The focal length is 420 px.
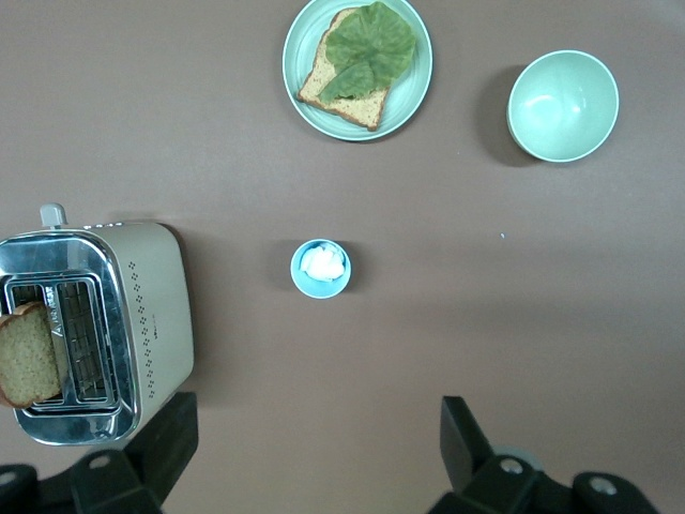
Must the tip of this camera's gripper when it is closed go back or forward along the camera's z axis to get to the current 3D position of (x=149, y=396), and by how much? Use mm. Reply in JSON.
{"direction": "forward", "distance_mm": 332}

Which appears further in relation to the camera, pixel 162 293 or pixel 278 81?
pixel 278 81

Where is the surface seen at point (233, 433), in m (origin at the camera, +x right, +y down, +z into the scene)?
(-0.179, 0.274, 0.659)

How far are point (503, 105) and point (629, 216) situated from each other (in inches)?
9.36

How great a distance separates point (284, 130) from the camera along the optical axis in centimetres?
58.7

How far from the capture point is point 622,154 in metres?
0.568

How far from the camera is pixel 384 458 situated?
2.137 feet

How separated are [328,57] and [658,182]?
0.485 meters

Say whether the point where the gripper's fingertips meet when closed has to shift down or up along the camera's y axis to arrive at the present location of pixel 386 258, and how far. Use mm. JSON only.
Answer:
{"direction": "up", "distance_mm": 67}

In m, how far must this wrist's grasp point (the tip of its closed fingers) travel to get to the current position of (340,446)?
0.539

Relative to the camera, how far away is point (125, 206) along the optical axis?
0.614 meters

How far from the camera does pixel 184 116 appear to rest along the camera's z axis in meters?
0.591

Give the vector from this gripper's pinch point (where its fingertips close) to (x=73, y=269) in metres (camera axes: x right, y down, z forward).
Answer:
(-0.286, -0.054, 0.283)

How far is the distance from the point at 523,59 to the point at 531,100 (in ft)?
0.188

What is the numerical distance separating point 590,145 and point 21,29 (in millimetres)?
796

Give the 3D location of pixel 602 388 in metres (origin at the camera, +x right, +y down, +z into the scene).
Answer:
(0.384, 0.190, 0.616)

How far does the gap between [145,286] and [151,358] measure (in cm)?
8.8

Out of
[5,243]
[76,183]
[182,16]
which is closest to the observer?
[5,243]

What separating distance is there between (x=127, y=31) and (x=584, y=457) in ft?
3.026

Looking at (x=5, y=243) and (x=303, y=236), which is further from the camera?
(x=303, y=236)

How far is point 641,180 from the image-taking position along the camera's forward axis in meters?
0.571

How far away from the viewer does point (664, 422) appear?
61.9cm

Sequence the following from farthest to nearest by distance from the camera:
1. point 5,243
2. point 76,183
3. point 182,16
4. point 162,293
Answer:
point 76,183, point 182,16, point 162,293, point 5,243

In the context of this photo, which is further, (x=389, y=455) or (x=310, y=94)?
(x=389, y=455)

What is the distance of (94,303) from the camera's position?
17.90 inches

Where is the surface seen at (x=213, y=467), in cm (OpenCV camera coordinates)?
(-21.5, 33.4, 66.9)

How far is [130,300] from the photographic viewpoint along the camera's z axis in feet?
1.527
